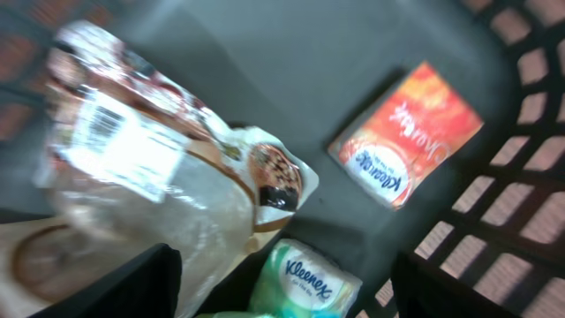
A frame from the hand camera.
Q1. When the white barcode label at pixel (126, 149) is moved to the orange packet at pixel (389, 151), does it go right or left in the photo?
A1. Right

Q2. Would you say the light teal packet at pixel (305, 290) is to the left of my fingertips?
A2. No

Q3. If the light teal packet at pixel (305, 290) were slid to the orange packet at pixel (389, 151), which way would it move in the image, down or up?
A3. Up

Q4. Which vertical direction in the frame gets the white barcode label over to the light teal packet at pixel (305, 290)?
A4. Down

